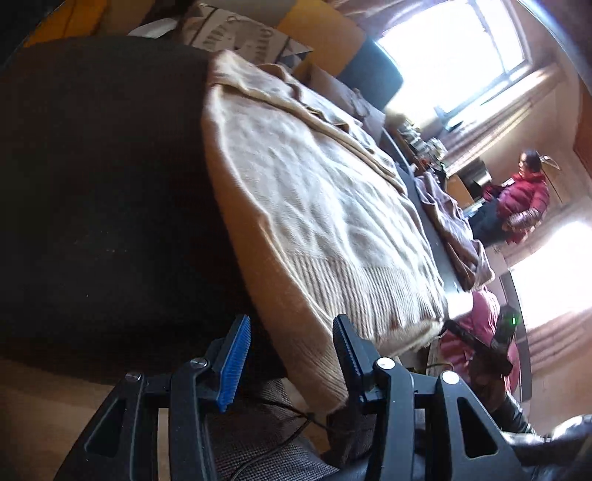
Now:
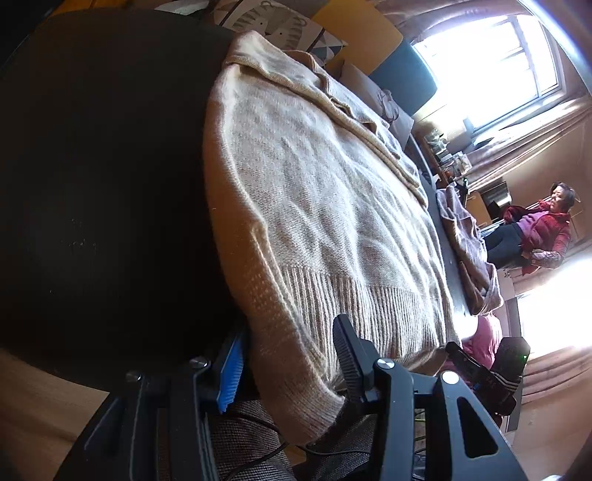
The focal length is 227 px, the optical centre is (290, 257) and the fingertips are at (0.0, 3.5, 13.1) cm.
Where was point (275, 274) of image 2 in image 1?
[284, 259]
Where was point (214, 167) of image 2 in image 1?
[220, 178]
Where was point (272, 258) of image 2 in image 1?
[278, 244]
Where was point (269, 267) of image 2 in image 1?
[279, 253]
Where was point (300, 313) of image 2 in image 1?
[306, 290]
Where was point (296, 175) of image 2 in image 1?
[286, 178]
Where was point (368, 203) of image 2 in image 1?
[351, 197]
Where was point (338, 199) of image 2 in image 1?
[324, 196]
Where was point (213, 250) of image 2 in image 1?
[227, 248]
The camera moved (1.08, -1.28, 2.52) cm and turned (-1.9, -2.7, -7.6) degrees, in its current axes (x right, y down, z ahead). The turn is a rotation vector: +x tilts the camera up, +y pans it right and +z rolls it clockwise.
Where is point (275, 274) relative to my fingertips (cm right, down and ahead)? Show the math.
Match in image 1: (284, 259)
Lens distortion: small
With the camera's turn undone = (284, 259) rotated by (1.9, 2.7, 7.6) degrees = (295, 251)
Parallax in y = 251 - 274 = -23 px
Pixels from centre = 251 - 257 = -6 px
Depth = (focal length * move down - pixels from centre * move ahead) / parallax = (227 * (-1.28) - (-6) * 2.52) / (-23) = (-290.56 - (-15.12)) / (-23) = -275.44 / (-23) = 12.0 cm
Right of the camera = (x - centre x) * depth / focal length = (275 - 290) * 12.0 / 227 = -0.8 cm
Down from the camera = (y - centre y) * depth / focal length = (274 - 257) * 12.0 / 227 = 0.9 cm
Offset = (right, down, depth) - fingertips = (-0.8, 0.9, 12.0) - (0.0, 3.5, 13.1) = (-0.8, -2.6, -1.1) cm
Would closing now pinch that exact spot? no
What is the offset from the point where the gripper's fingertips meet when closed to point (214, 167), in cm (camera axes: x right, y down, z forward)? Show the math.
Match in image 1: (220, 178)
Lens distortion: too large to triangulate
Estimated depth: about 12.2 cm
Right of the camera: about -4.6 cm
Down from the camera: about -5.3 cm
Offset = (right, down, depth) - fingertips = (-4.6, -5.3, 12.2) - (0.0, 3.5, 13.1) = (-4.6, -8.8, -0.9) cm
Would closing now pinch that exact spot? no
